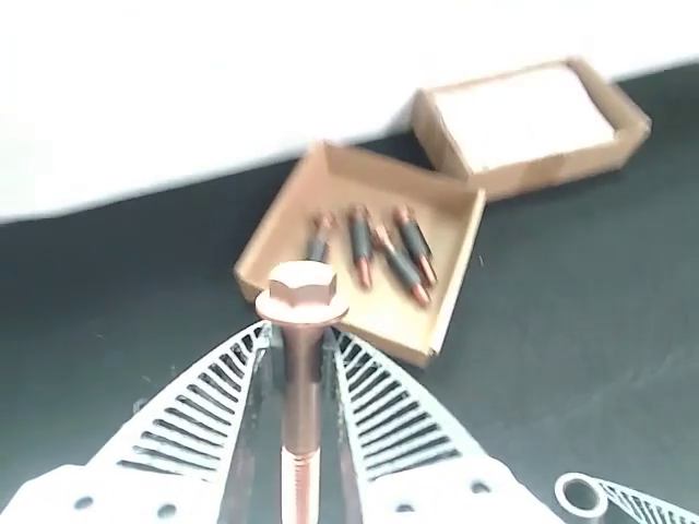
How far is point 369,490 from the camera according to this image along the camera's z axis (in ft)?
0.256

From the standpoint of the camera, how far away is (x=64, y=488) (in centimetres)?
7.3

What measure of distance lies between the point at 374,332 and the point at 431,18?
0.982 feet

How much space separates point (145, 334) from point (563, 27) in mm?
527

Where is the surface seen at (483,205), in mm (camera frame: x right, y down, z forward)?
(142, -51, 497)

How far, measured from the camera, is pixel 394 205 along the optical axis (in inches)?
19.71

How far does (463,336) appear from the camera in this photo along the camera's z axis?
1.341 feet

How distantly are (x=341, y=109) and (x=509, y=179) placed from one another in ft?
0.607

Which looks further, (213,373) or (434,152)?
(434,152)

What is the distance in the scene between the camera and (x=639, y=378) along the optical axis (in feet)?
1.337

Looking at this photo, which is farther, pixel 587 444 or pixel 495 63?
pixel 495 63

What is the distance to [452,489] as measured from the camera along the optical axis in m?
0.076

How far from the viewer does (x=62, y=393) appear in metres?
0.378

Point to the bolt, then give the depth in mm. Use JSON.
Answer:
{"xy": [297, 359], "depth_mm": 127}

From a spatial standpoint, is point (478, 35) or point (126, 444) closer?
point (126, 444)

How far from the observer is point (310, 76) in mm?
469

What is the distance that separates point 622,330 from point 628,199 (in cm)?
15.9

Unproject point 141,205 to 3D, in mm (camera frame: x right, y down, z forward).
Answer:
(-197, -50, 488)
